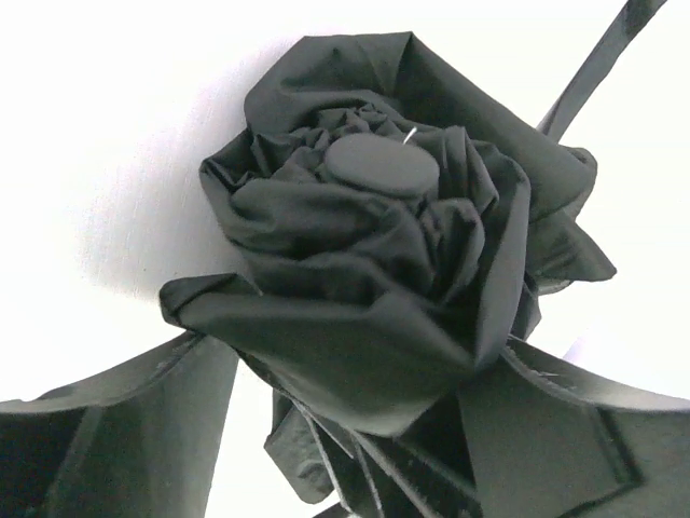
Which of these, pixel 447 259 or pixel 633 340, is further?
pixel 633 340

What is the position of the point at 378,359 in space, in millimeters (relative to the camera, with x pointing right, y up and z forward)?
(7, -23, 98)

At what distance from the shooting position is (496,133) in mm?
141

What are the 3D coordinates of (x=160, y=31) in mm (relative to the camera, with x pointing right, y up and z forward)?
(-40, 48, 88)

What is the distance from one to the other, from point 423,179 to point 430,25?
60 millimetres

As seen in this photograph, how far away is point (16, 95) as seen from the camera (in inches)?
3.13

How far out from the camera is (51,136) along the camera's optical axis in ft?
0.284

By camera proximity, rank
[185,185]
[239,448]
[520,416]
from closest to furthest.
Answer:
[520,416] < [185,185] < [239,448]

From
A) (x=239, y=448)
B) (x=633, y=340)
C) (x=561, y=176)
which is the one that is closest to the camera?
(x=561, y=176)

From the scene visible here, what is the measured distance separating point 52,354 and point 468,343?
0.367 feet

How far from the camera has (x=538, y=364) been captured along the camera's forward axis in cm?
9.2

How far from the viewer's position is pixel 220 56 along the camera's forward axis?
98 millimetres

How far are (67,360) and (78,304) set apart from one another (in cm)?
2.0

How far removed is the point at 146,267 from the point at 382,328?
0.070m

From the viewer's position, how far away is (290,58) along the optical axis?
0.345ft

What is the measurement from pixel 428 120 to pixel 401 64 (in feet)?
0.063

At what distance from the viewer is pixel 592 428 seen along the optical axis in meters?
0.062

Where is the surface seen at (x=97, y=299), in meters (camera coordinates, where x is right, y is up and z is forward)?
(-0.069, -0.010, 0.115)

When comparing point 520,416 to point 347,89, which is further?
point 347,89

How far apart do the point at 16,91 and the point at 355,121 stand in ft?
0.244

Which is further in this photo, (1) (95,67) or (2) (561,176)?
(2) (561,176)

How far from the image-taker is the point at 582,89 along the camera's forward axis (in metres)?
0.207

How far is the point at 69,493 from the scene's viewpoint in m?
0.059
